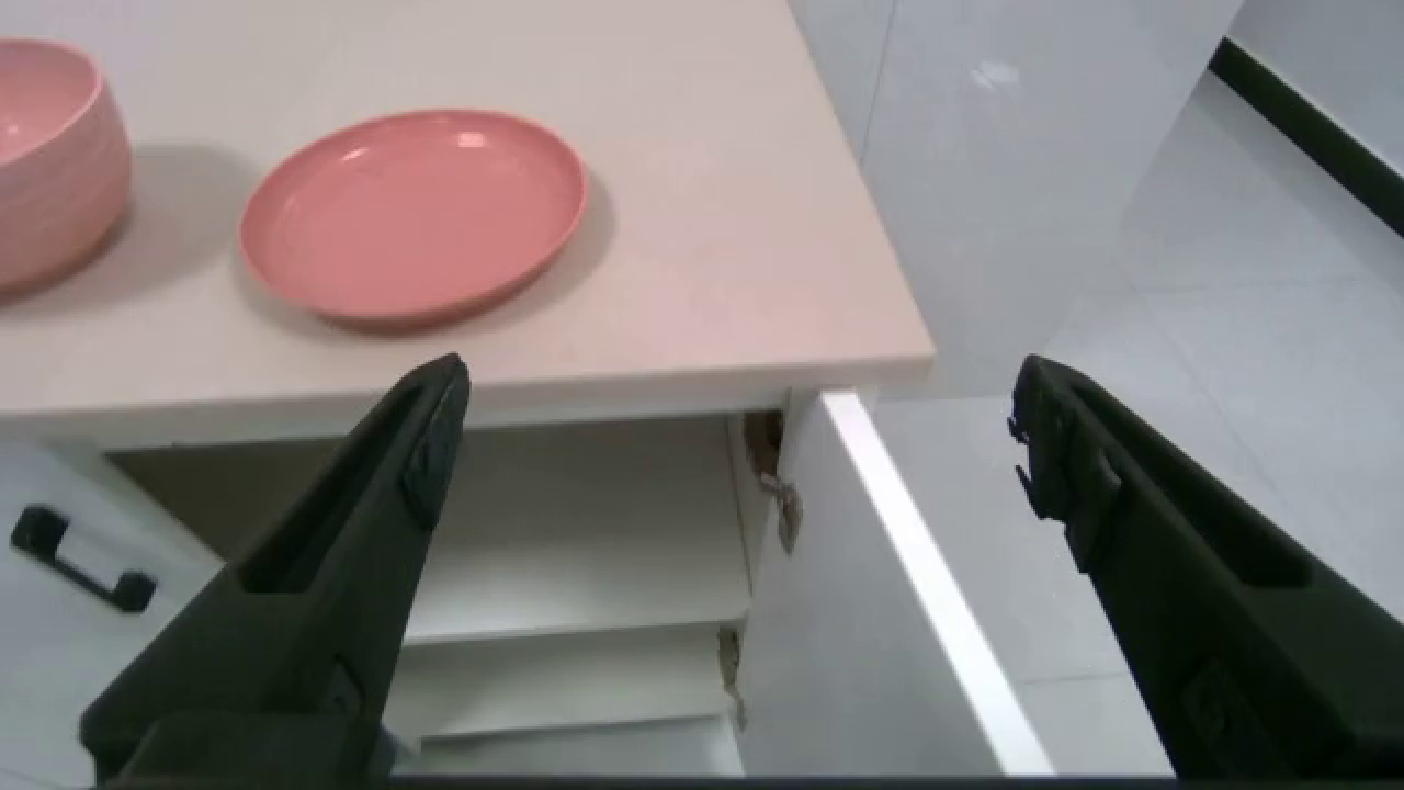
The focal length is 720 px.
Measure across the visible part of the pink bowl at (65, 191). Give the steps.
True span ≈ 10.8 cm
Edge pixels: (65, 47), (65, 273)
Span in the image = 273 − 47 = 226 px
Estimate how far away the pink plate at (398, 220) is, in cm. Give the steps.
True span ≈ 16.1 cm
Edge pixels: (241, 247), (585, 190)
Span in the image = √((585 − 241)² + (247 − 190)²) = 349 px
Depth = focal length × true span ÷ span in the image = 720 × 16.1 ÷ 349 = 33.2 cm
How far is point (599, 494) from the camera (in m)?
0.666
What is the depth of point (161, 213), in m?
0.367
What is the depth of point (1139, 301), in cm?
138.9
